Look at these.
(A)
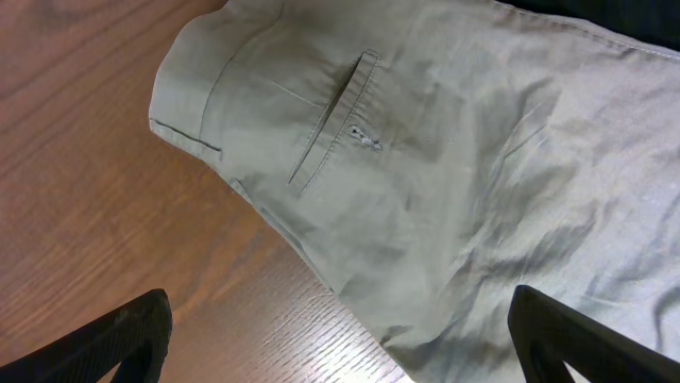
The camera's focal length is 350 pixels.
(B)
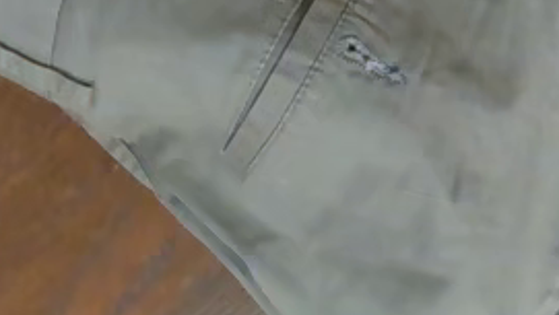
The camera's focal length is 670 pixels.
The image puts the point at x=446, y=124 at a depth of 21.7 centimetres.
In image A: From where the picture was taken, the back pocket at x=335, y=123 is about 21.4 centimetres away.
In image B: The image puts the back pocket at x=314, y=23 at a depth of 21.5 centimetres.
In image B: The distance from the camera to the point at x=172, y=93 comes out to 22.9 centimetres.
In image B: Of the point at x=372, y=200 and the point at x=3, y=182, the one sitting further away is the point at x=3, y=182.
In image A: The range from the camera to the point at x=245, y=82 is 21.3 centimetres.
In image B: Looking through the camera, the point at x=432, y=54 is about 21.9 centimetres away.
